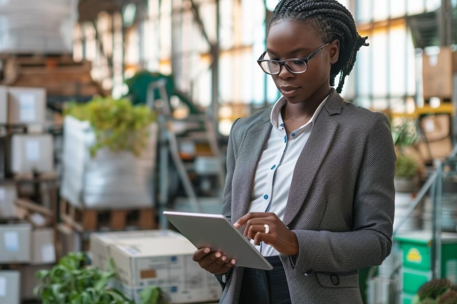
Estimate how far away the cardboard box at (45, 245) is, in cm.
577.0
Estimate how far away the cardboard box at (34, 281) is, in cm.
574.6
